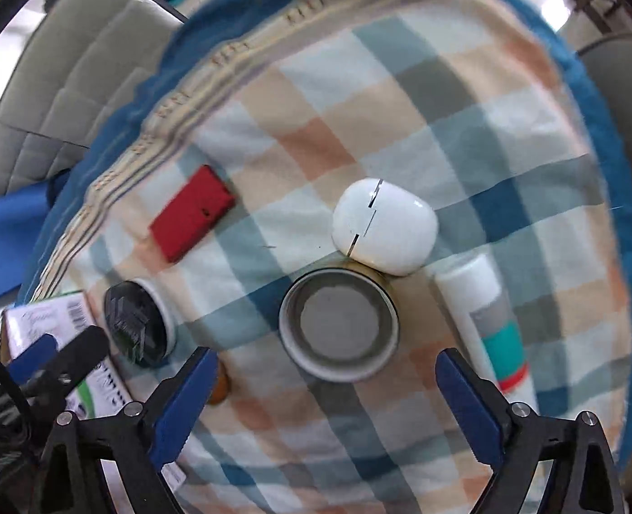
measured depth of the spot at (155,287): 0.206m
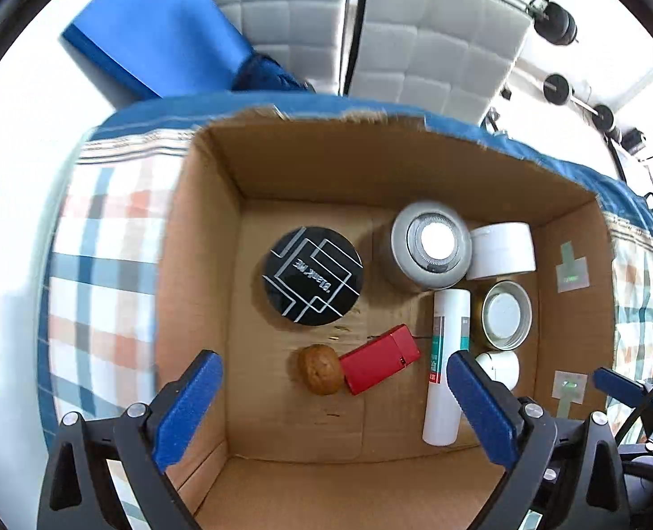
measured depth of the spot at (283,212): 0.255m
